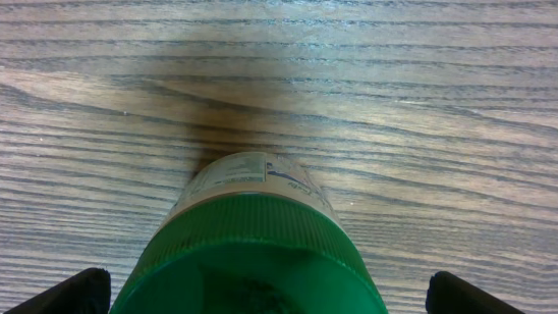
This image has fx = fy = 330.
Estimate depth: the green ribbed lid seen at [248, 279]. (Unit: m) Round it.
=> Approx. 0.07 m
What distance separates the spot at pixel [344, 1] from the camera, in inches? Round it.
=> Approx. 5 in
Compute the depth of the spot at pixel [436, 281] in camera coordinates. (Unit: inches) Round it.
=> Approx. 4 in
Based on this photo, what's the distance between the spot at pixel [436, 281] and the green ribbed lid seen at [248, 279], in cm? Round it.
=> Approx. 6 cm
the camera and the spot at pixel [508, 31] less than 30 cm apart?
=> Yes
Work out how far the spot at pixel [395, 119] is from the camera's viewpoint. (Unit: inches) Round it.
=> Approx. 6 in
